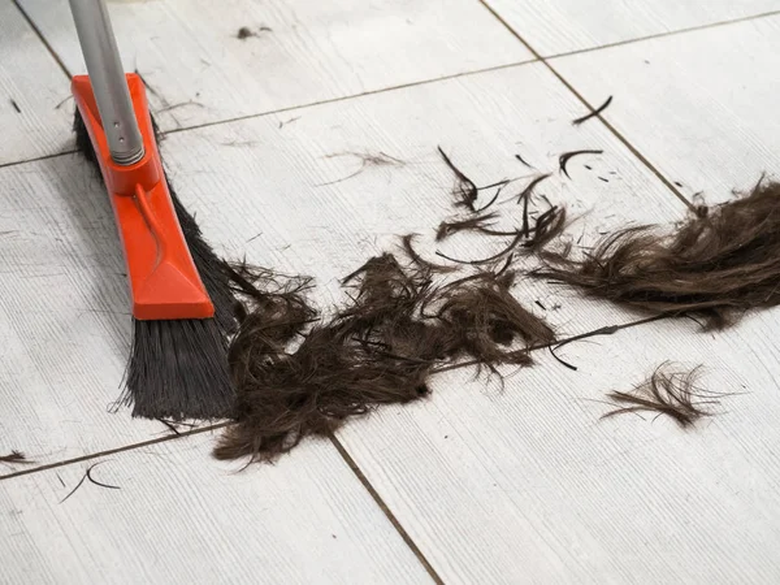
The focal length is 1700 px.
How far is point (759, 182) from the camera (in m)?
1.815
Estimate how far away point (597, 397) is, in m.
1.578
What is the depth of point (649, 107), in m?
1.930
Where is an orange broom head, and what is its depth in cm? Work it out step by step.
Location: (147, 219)
Edges: (87, 76), (181, 317)
Span in pixels = √((181 − 87)² + (317 − 76)²) = 259 px
True span ≈ 24.0 cm
Distance from the camera = focal length × true span / span in pixels = 1700 × 24.0 / 259 = 157.5 cm
